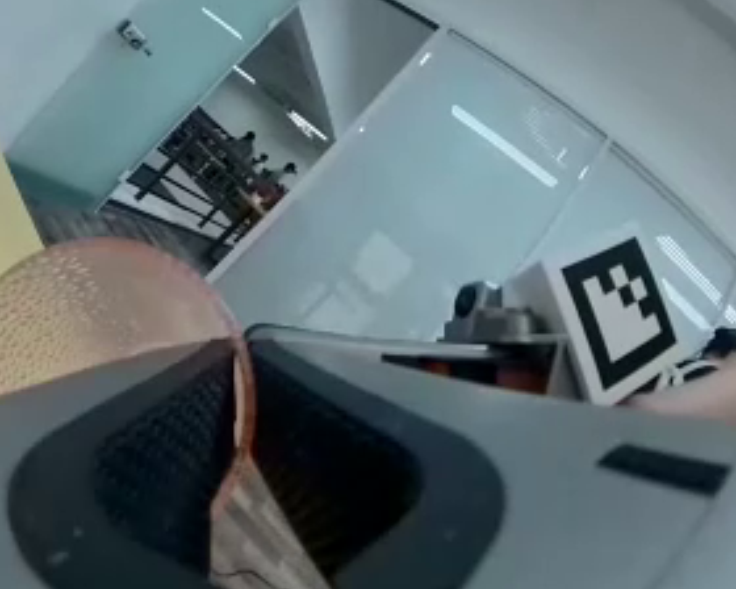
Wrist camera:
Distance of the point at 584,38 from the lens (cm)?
201.8
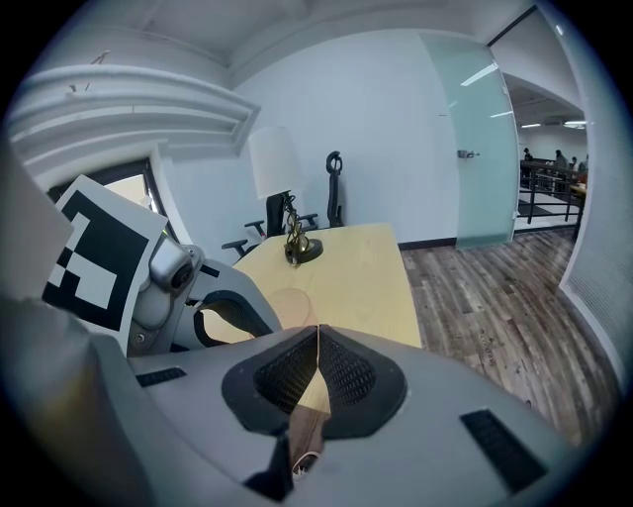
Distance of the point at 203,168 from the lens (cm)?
119.0
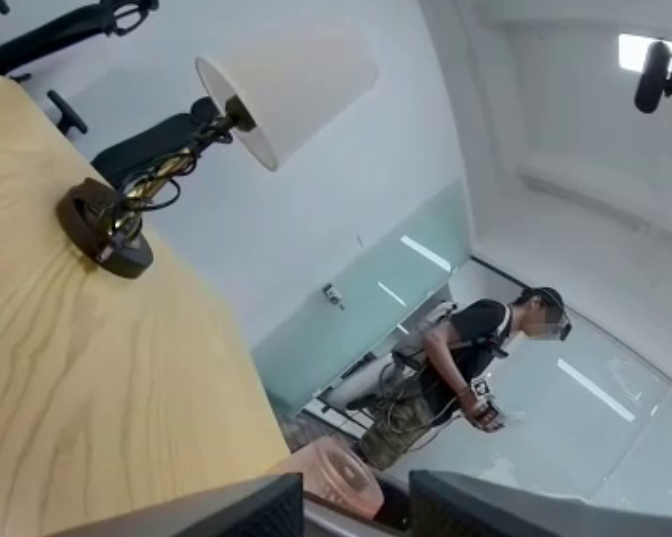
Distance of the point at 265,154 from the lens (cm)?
33.5
